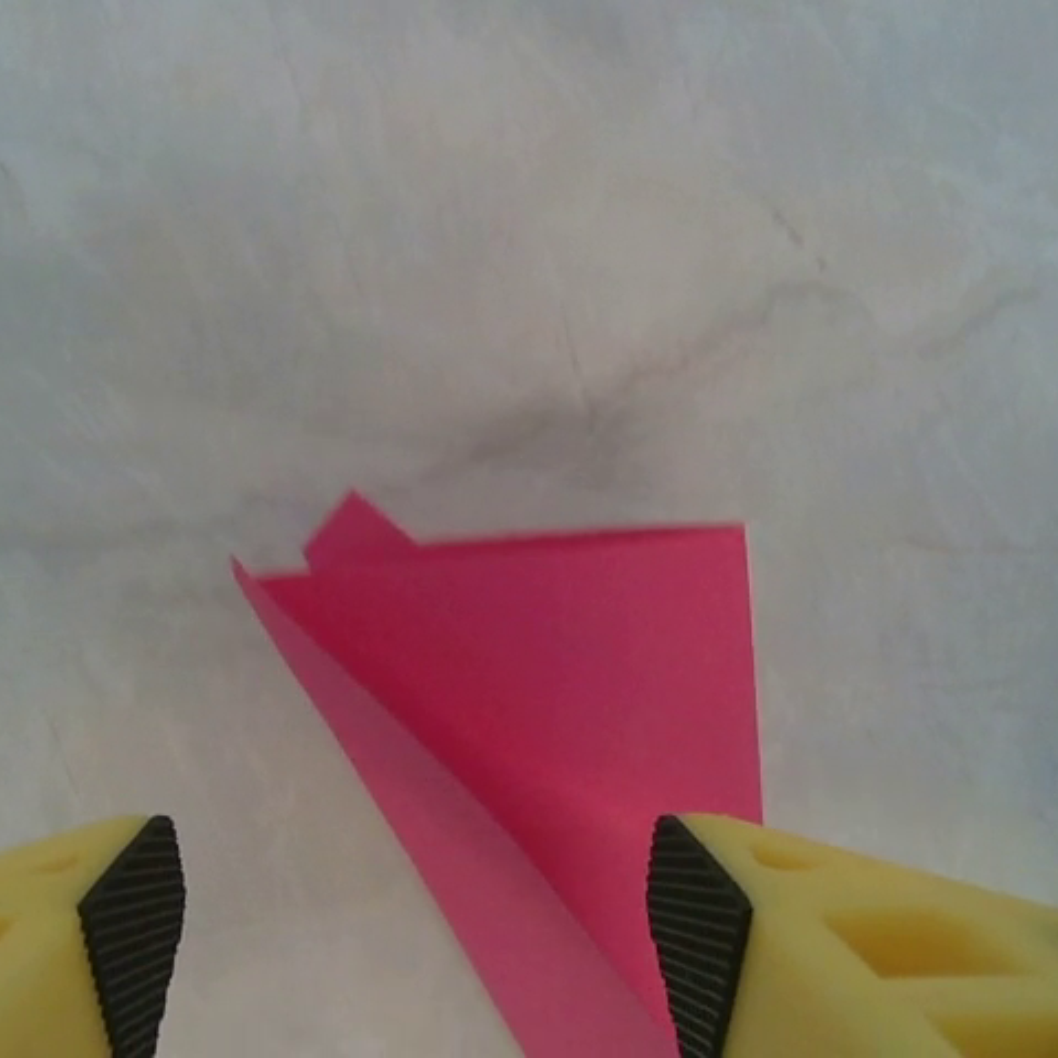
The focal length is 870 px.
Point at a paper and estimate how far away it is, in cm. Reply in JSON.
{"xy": [530, 695], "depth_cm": 16.8}
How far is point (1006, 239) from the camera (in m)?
0.207
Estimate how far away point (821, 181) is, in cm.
19.6
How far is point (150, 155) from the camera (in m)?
0.162
